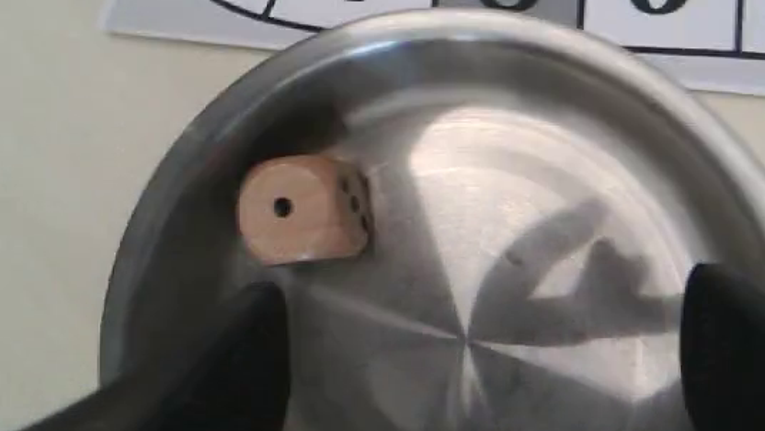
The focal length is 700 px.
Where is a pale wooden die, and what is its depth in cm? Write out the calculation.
Location: (303, 204)
Opposite edges: (237, 215), (367, 201)
Span in the image = sqrt((367 - 237)^2 + (215 - 201)^2) = 131 px
Physical span: about 3.8 cm
Distance from the camera = focal length * physical span / span in the image = 700 * 3.8 / 131 = 20.3 cm
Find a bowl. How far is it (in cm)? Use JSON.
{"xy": [487, 361], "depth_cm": 21.0}
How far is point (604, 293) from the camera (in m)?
0.207
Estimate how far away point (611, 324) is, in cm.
20.6
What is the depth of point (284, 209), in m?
0.196
